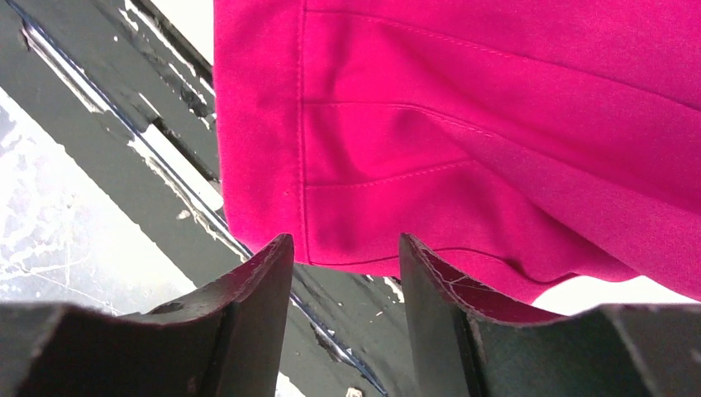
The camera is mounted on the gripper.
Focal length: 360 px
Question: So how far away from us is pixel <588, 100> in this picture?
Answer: 17 centimeters

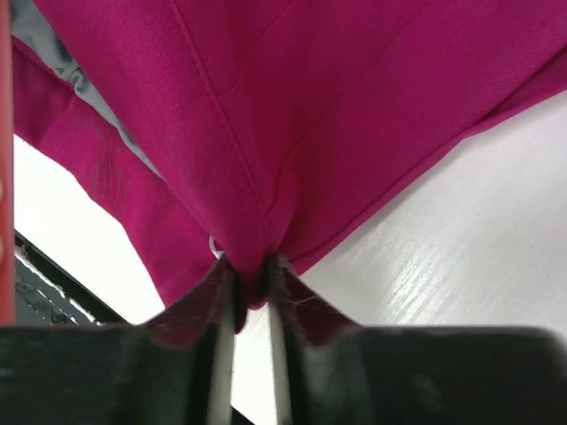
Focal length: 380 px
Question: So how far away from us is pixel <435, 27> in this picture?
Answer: 15 centimeters

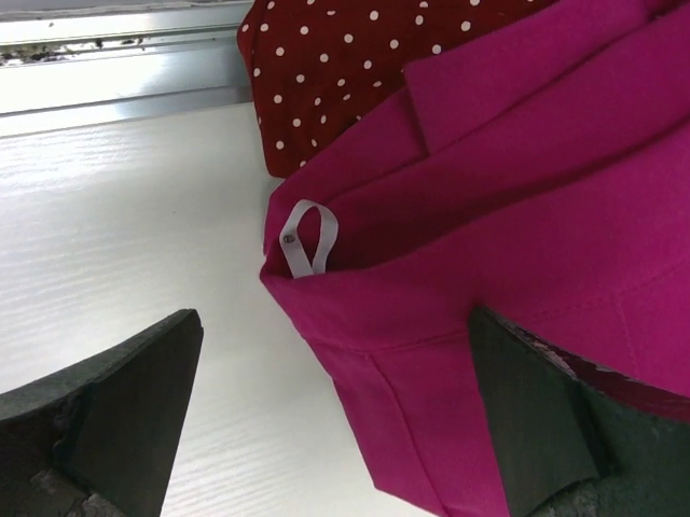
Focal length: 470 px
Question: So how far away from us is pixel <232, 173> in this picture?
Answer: 21 centimeters

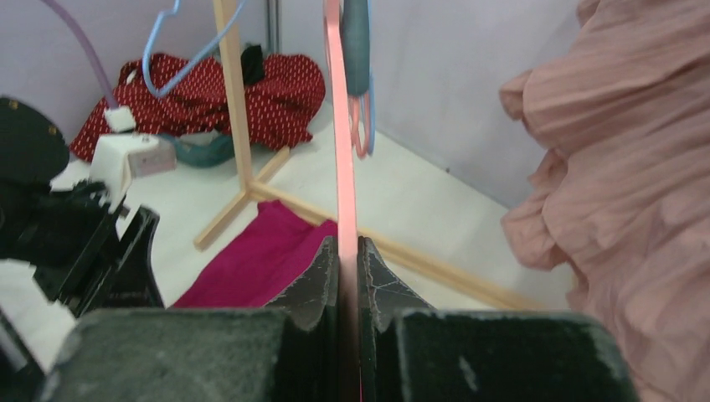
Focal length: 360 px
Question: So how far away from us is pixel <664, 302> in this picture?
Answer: 24 centimeters

